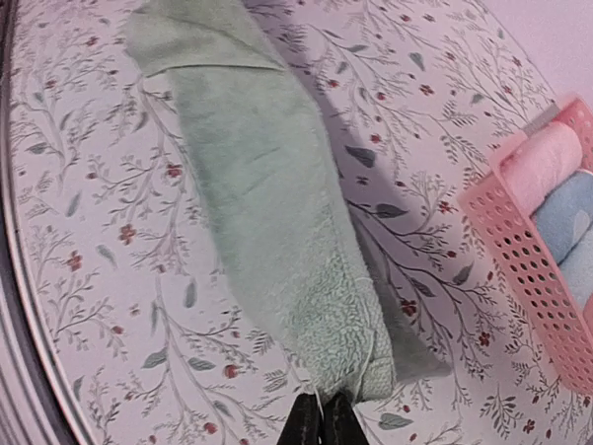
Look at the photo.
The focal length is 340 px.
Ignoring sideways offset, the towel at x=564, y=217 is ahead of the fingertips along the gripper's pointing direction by 193 mm.
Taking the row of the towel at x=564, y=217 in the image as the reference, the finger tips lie below it.
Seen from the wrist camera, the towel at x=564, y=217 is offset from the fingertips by 248 mm to the right.
